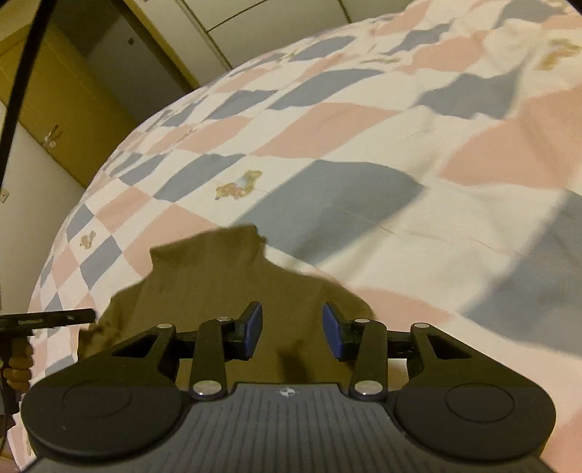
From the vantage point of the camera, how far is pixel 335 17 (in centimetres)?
117.4

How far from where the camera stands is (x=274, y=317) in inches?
8.55

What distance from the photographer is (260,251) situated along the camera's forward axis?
0.861ft

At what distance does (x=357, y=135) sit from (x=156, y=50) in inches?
129.22

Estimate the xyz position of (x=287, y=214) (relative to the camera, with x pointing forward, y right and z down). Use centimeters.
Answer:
(28.2, -0.3, -3.5)

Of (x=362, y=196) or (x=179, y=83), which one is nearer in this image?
(x=362, y=196)

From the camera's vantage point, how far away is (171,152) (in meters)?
0.563

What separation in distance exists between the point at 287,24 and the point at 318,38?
981 mm

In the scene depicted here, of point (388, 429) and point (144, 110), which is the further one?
point (144, 110)

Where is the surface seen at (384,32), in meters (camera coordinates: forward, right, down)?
(0.465, 0.222, -0.511)

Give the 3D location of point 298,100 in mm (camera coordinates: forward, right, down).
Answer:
(419, 13, -254)

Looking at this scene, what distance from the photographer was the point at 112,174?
77.5 centimetres

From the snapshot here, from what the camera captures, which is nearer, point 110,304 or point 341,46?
point 110,304

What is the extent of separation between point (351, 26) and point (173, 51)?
148.2 centimetres

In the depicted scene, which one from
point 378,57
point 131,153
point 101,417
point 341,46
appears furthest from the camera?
point 131,153

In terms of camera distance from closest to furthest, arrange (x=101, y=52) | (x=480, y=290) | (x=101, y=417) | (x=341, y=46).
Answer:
(x=101, y=417) < (x=480, y=290) < (x=341, y=46) < (x=101, y=52)

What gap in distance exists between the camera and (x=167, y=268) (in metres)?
0.317

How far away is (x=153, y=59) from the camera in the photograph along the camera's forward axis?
226.7 centimetres

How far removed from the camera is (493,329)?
0.136 meters

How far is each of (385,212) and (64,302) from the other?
70.6cm

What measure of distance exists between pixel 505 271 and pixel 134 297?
0.412 m

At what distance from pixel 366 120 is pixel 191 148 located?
375mm

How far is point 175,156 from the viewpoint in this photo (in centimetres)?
53.7
